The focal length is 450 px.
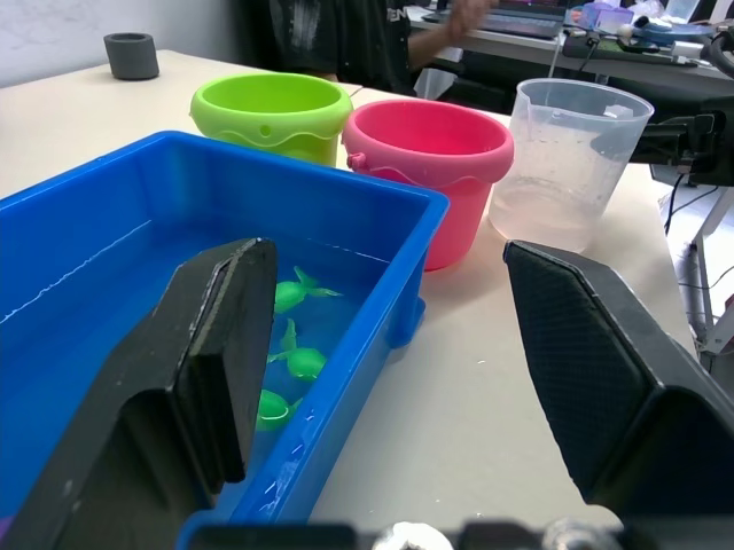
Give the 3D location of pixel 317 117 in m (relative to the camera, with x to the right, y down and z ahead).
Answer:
(-0.031, -0.101, 0.298)

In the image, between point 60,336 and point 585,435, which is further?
point 60,336

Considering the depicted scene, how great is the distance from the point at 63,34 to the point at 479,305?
75.7 cm

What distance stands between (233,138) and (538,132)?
210 millimetres

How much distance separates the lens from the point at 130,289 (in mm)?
282

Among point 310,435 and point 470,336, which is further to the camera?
point 470,336

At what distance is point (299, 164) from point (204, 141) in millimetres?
71

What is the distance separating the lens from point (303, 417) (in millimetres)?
135

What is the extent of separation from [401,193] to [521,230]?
155mm

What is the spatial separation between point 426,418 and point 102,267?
0.676 ft

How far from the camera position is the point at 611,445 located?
0.199ft

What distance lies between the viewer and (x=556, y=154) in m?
0.315

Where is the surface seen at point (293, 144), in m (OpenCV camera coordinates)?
(-0.047, -0.084, 0.300)

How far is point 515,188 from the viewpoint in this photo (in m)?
0.345

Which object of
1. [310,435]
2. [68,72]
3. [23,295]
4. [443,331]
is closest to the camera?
[310,435]

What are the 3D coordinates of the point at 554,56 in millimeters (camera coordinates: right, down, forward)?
(421, -472, 985)

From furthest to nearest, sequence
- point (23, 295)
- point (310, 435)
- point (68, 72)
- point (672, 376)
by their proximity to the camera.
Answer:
point (68, 72), point (23, 295), point (310, 435), point (672, 376)

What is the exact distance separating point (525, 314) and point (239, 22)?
42.52 inches

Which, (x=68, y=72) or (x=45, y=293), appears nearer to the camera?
(x=45, y=293)

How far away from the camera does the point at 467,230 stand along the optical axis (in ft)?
1.012

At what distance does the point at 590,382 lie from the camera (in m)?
0.065

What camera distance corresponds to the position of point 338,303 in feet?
0.900

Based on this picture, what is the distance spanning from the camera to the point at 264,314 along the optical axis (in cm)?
8.2
